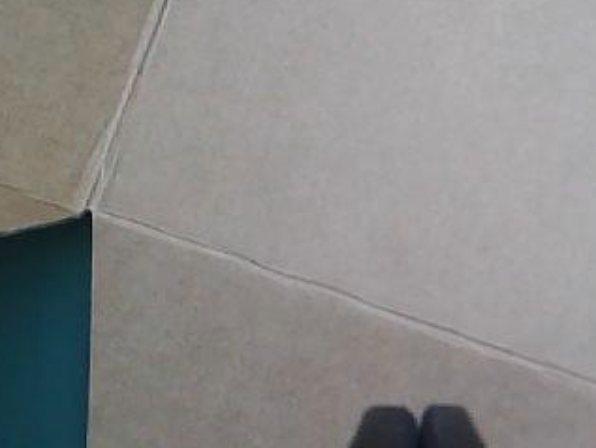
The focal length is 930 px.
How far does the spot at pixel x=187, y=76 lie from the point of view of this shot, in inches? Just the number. 10.7
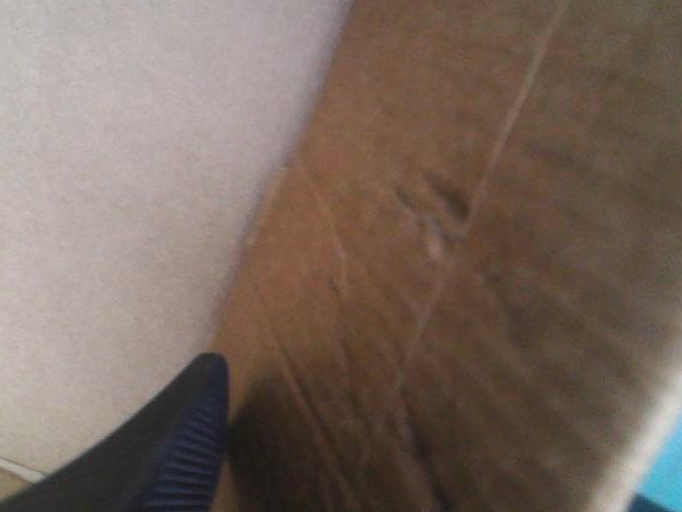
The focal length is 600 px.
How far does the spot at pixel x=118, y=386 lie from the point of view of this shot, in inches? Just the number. 6.8
